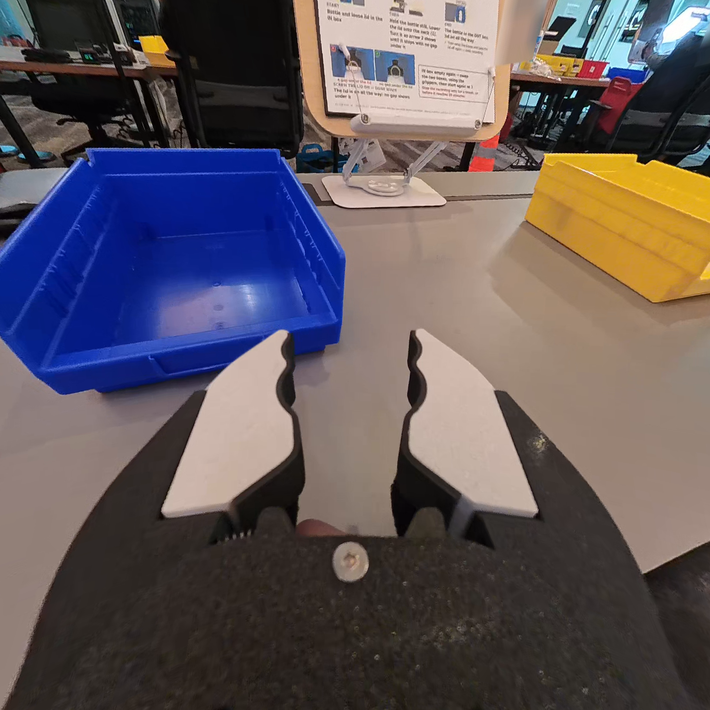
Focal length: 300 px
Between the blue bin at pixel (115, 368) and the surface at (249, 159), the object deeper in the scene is the surface at (249, 159).
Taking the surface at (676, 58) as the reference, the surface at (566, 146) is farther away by ninety-six centimetres.
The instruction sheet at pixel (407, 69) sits forty-three centimetres from the camera.
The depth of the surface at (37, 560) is sixteen centimetres.
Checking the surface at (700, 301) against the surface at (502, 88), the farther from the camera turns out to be the surface at (502, 88).
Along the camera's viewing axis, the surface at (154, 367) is twenty-one centimetres out.
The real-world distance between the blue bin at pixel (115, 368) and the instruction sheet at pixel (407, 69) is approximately fifty-four centimetres.
